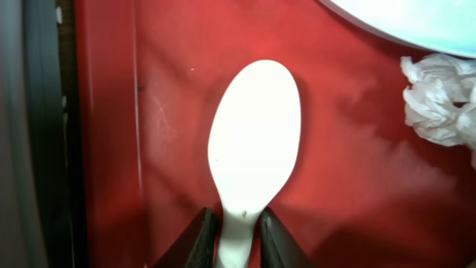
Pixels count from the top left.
Depth estimate for the white plastic spoon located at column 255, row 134, please. Roughly is fine. Don't use digits.

nine centimetres

Aligning with the white plastic spoon. Lateral correction? Vertical correction? Roughly is fine. Don't use digits.

right by one centimetre, up by three centimetres

